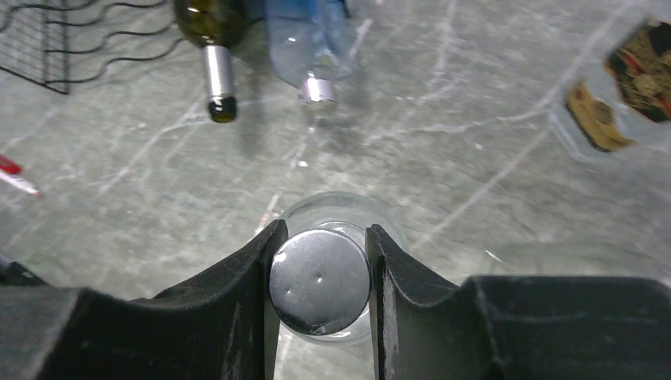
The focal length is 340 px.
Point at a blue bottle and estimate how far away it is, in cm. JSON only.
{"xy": [311, 36], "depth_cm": 31.3}
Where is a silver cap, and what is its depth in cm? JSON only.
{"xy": [320, 271], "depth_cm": 10.8}
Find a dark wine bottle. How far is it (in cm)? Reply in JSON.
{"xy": [213, 20], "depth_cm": 33.2}
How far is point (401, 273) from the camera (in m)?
0.09
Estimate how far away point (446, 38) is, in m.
0.36
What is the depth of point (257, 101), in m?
0.38
